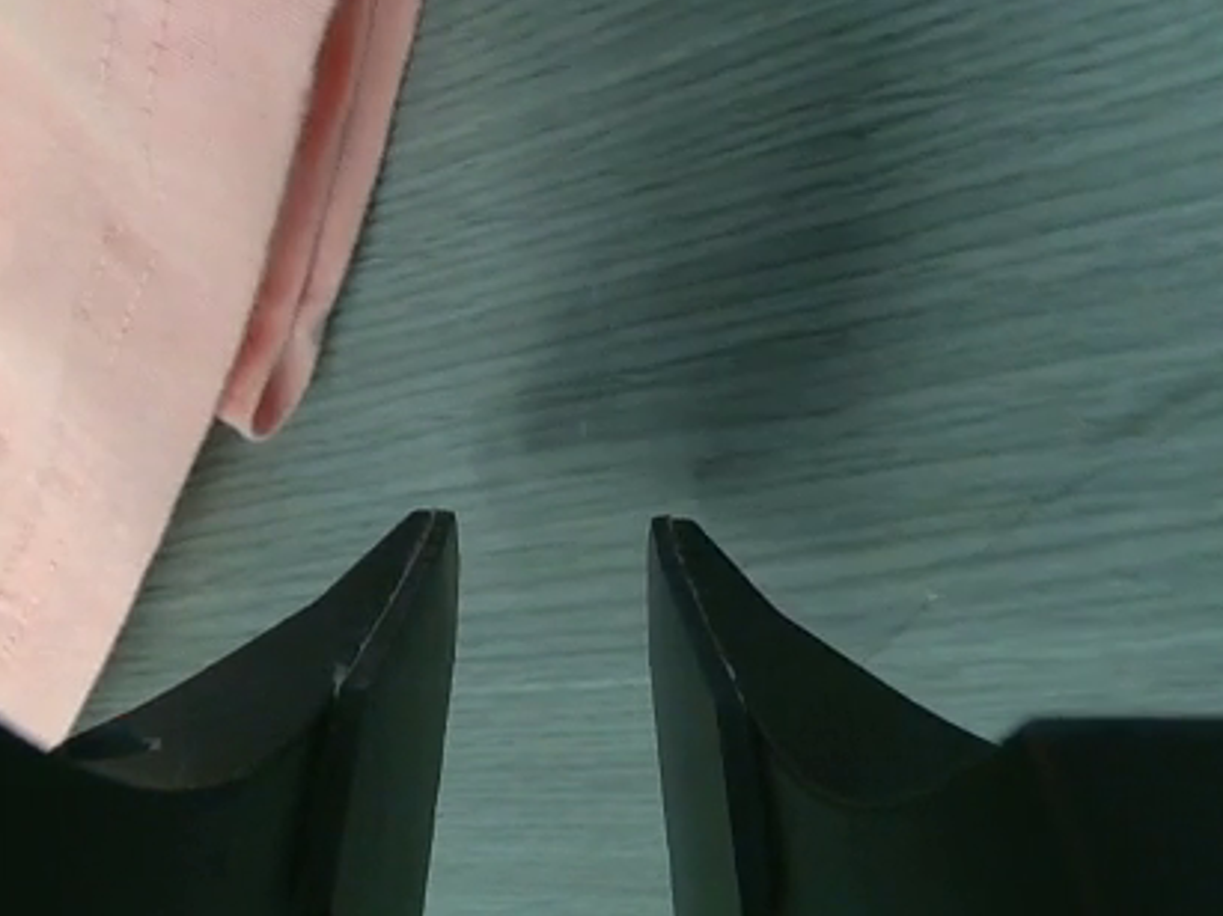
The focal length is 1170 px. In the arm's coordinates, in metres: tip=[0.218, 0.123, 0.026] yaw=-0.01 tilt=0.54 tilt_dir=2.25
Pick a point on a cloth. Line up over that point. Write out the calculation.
Cloth: pixel (10, 46)
Going straight down, the gripper lands at: (588, 483)
Gap right in the image ≈ -0.082 m
Gap up in the image ≈ 0.055 m
Image right, in the arm's axes = (cos(yaw), sin(yaw)) = (cos(-0.01), sin(-0.01)) = (1.000, -0.010)
Image up, in the arm's axes = (-sin(yaw), cos(yaw)) = (0.010, 1.000)
Move = gap right × image right + gap up × image up = -0.082 × (1.000, -0.010) + 0.055 × (0.010, 1.000) = (-0.081, 0.056) m
New position = tip + move = (0.218, 0.123) + (-0.081, 0.056) = (0.137, 0.179) m
Distance to move = √((-0.081)² + 0.056²) = 0.098 m
Already lined up (within 0.02 m)? 0.098 ≥ 0.02, so no
